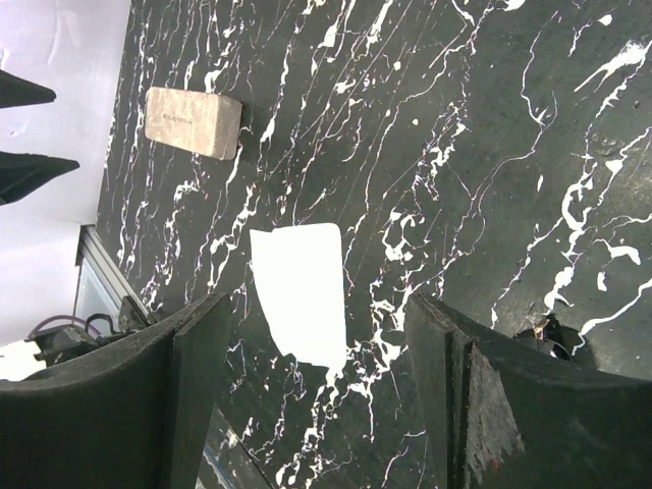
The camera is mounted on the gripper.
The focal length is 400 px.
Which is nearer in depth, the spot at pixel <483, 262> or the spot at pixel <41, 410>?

The spot at pixel <41, 410>.

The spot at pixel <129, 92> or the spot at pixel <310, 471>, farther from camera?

The spot at pixel <129, 92>.

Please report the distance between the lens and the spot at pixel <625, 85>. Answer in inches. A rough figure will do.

9 inches.

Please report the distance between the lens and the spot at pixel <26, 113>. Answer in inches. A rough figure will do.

24 inches.

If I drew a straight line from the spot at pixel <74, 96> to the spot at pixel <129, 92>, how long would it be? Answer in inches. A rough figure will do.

4 inches.

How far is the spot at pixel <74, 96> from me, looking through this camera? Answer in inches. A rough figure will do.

25 inches.

